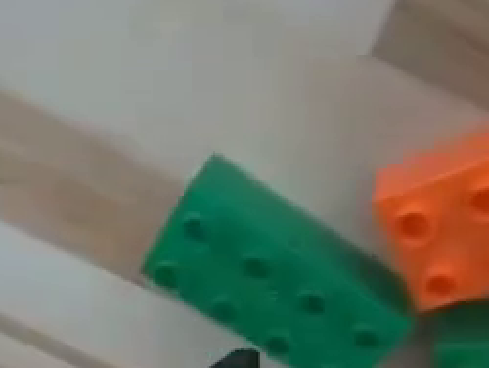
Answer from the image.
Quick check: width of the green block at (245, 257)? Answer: Just about 0.034 m.
